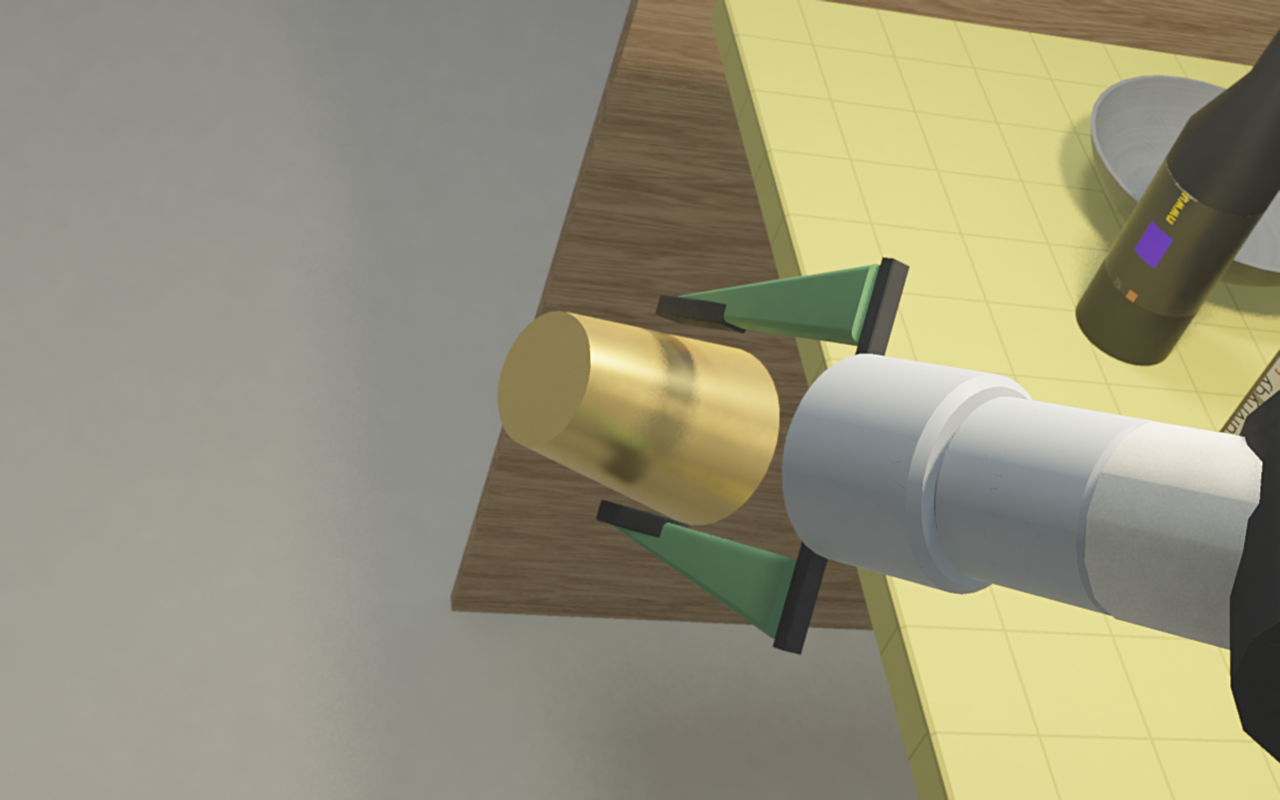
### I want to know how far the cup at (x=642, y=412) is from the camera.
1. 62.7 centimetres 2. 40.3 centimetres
1

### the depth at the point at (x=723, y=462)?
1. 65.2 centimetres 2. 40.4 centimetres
1

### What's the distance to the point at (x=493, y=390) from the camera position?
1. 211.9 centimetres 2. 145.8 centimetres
1

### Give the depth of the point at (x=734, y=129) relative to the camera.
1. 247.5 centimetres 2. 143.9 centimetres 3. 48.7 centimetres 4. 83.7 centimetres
2

